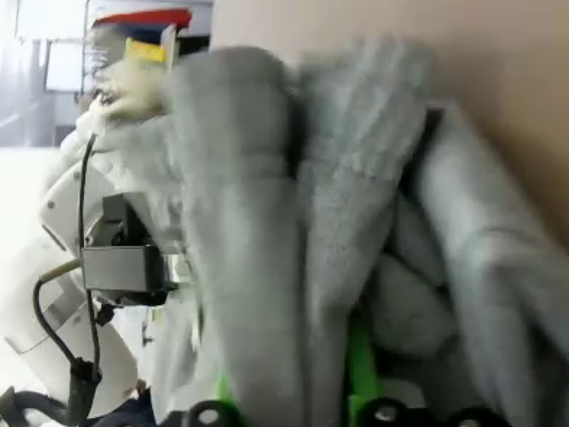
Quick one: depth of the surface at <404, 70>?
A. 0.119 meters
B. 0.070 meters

A.

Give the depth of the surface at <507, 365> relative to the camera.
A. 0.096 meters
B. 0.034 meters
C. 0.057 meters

A.

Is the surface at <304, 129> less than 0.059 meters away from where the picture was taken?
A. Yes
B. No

B.

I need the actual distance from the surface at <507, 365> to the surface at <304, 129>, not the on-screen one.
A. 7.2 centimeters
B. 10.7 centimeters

A.

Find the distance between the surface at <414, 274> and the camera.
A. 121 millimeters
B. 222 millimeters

A.

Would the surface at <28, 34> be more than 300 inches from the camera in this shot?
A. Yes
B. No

B.

